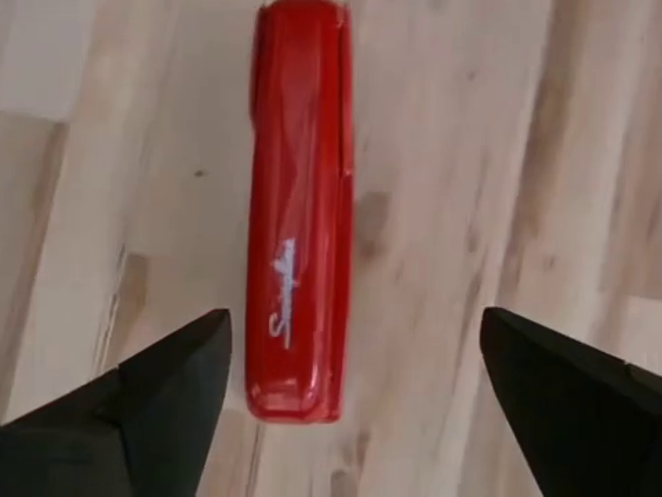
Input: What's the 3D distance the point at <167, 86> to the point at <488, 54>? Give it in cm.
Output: Straight line: 16.2 centimeters.
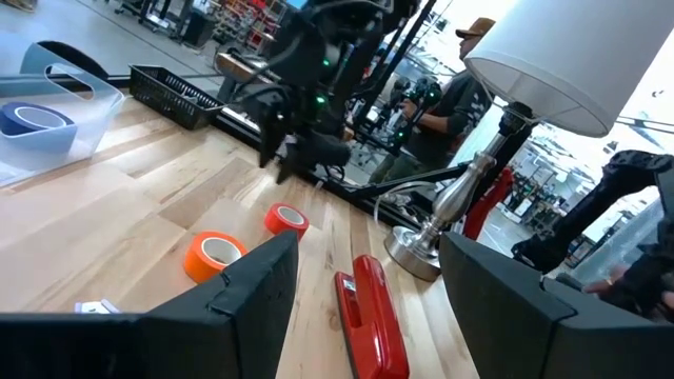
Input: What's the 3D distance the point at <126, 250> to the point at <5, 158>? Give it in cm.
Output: Straight line: 12.2 centimeters.
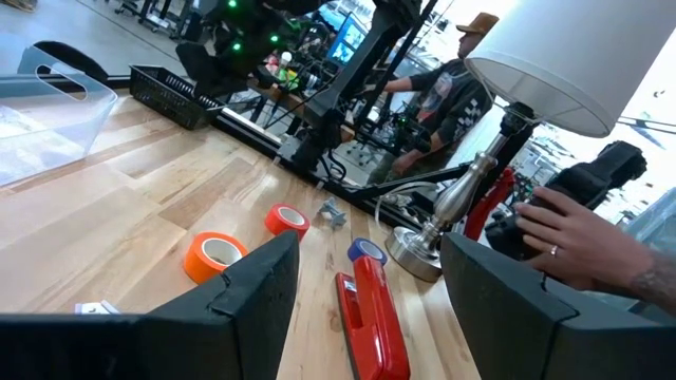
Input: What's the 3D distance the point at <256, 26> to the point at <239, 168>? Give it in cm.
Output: Straight line: 24.2 centimeters.
